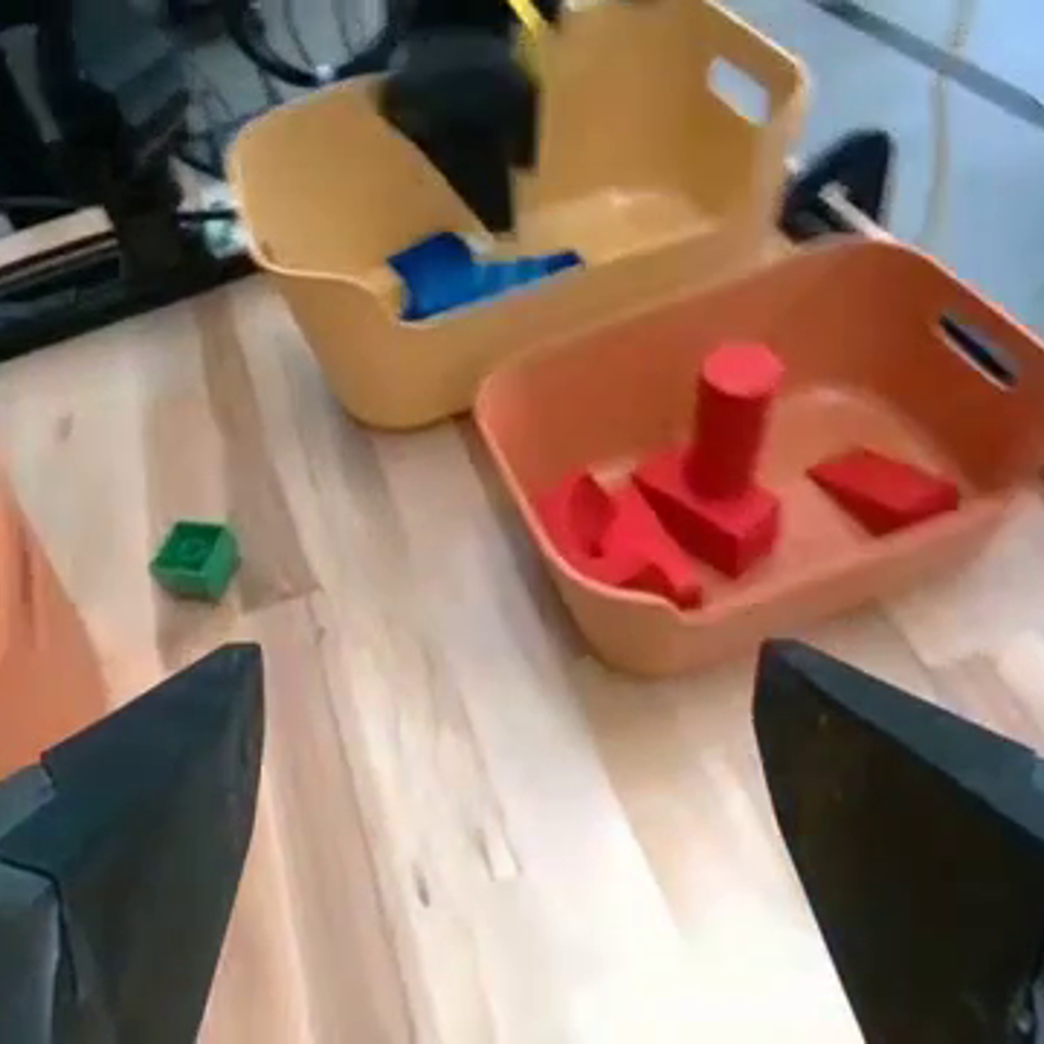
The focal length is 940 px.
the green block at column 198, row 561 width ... 4.3 centimeters.
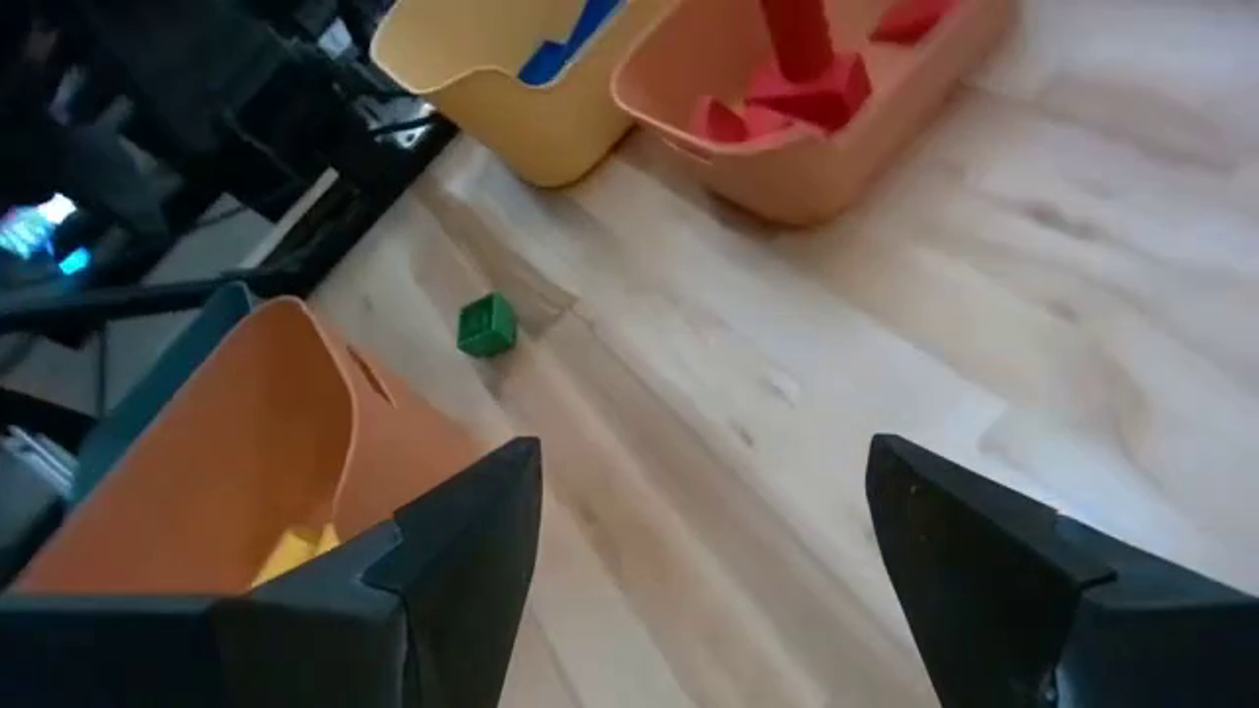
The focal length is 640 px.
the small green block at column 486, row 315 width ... 3.9 centimeters.
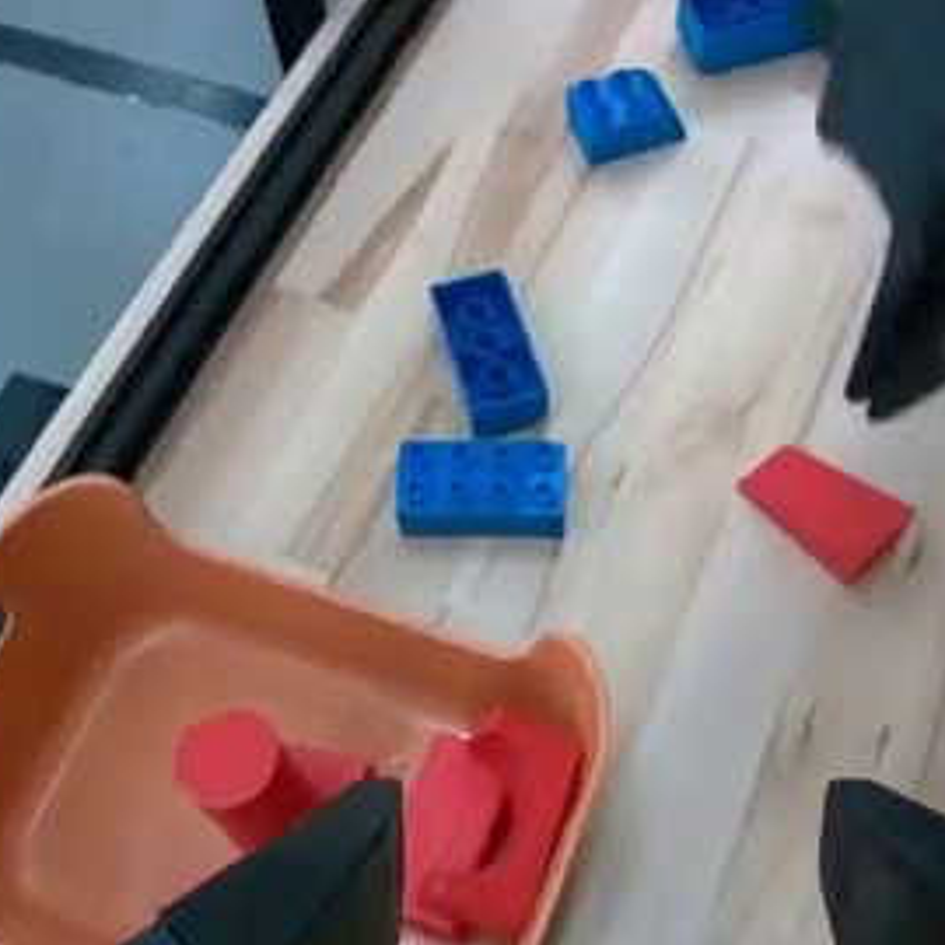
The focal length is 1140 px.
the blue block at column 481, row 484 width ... 3.5 centimeters.
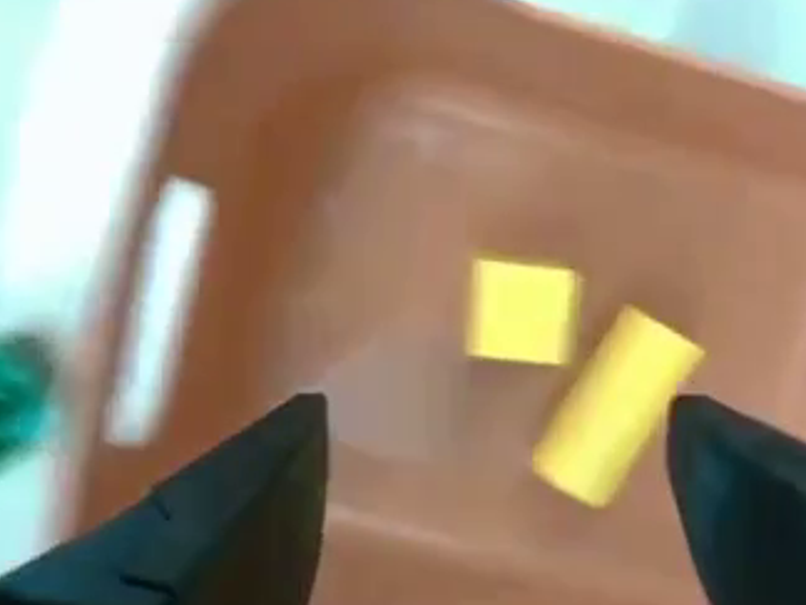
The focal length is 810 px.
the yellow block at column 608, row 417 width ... 2.8 centimeters.
